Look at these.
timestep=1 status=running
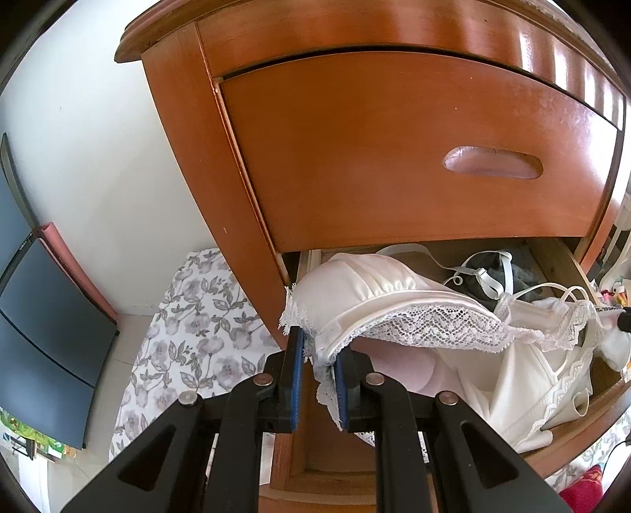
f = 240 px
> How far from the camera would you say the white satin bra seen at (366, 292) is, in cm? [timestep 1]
approx. 11.1 cm
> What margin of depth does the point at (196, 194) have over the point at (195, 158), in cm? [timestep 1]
approx. 2.1 cm
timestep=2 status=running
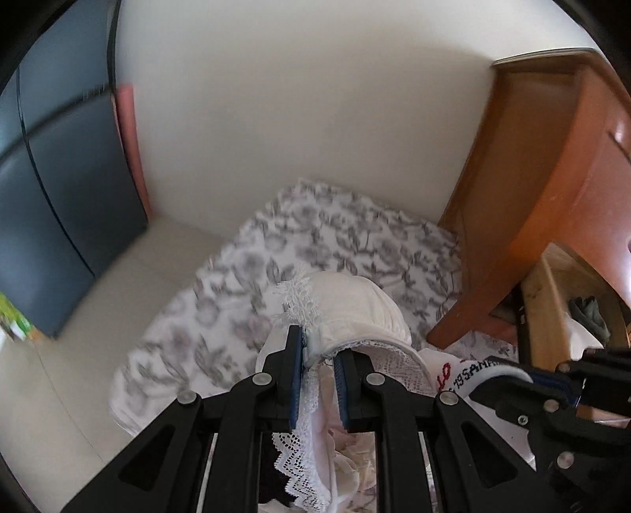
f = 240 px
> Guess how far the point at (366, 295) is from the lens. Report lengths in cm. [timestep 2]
approx. 12.7 cm
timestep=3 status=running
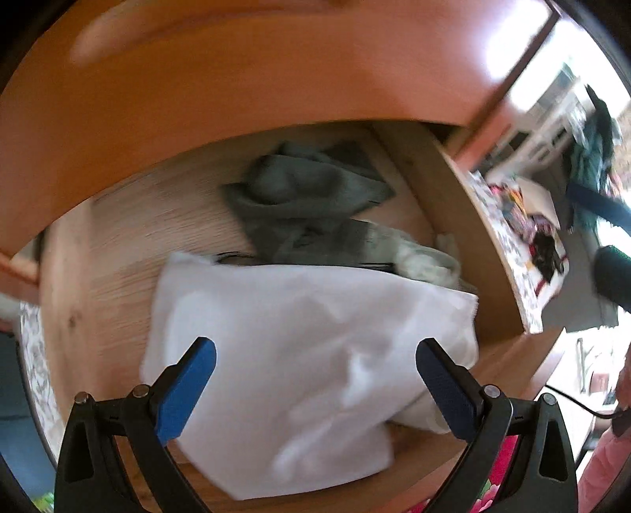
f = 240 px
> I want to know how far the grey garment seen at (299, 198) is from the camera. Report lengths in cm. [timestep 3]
approx. 17.6 cm
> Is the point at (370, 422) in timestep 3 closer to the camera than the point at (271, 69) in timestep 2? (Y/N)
Y
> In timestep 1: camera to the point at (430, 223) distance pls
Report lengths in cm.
approx. 17.5 cm
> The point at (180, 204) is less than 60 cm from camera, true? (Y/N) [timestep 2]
N
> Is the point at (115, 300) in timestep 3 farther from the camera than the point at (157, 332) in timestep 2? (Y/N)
N
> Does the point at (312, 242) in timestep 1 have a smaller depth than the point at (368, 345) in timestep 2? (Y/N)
N
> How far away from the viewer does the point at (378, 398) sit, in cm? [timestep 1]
approx. 7.1 cm
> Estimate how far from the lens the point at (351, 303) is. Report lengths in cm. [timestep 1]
approx. 10.8 cm
